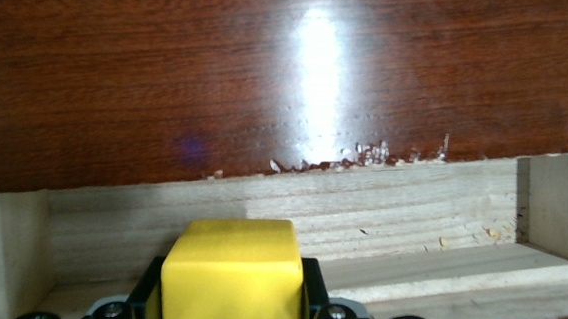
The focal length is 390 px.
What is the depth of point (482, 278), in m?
0.215
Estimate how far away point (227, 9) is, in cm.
13.9
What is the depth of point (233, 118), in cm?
14.0
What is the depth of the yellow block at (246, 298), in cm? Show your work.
True size: about 4.8 cm
Edge pixels: (162, 298), (300, 298)
Size in the image = 300 - 162 = 138 px
Depth = focal length * true size / size in the image = 390 * 4.8 / 138 = 13.6 cm
